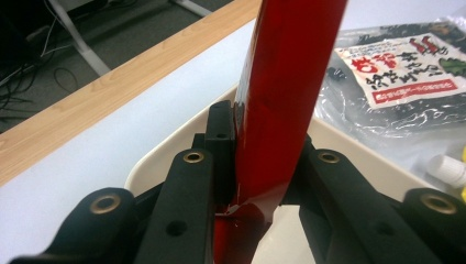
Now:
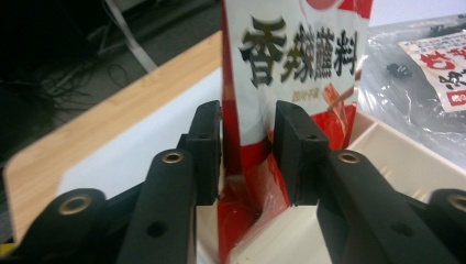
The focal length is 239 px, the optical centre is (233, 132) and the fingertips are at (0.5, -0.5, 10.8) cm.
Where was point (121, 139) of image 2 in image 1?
[69, 146]
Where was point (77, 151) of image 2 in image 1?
[16, 162]
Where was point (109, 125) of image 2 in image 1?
[55, 133]
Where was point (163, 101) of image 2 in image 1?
[116, 106]
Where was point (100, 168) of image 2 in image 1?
[46, 179]
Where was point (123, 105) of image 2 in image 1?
[71, 111]
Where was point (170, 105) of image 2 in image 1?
[124, 109]
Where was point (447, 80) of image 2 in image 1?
[372, 82]
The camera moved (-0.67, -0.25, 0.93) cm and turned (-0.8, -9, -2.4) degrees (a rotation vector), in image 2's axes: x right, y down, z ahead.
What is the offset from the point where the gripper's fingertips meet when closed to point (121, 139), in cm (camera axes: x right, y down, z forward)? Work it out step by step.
Same point in image 1: (69, 146)
Lens distortion: small
With the camera's turn undone = (69, 146) rotated by (0.8, 9, 2.4) degrees = (119, 136)
Disparity in y = 136 - 139 = -3 px, too small to triangulate
Estimated depth ~ 26.5 cm
Right of the camera = (x - centre x) * depth / focal length = (121 - 233) * 26.5 / 239 = -12.4 cm
Down from the camera = (y - centre y) * depth / focal length = (139 - 132) * 26.5 / 239 = 0.8 cm
From the fingertips = (right, down, depth) - fingertips = (-12.4, 0.8, 26.5) - (0.5, -0.5, 10.8) = (-12.9, 1.3, 15.7) cm
Between the fingers? no
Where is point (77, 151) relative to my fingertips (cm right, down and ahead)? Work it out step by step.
Same point in image 1: (16, 162)
Lens distortion: small
With the camera's turn undone = (16, 162) rotated by (0.8, 9, 2.4) degrees = (76, 148)
Disparity in y = 148 - 151 = -3 px, too small to triangulate
Estimated depth ~ 28.8 cm
Right of the camera = (x - centre x) * depth / focal length = (77 - 233) * 28.8 / 239 = -18.8 cm
Down from the camera = (y - centre y) * depth / focal length = (151 - 132) * 28.8 / 239 = 2.3 cm
From the fingertips = (right, down, depth) - fingertips = (-18.8, 2.3, 28.8) - (0.5, -0.5, 10.8) = (-19.3, 2.8, 18.0) cm
Between the fingers? no
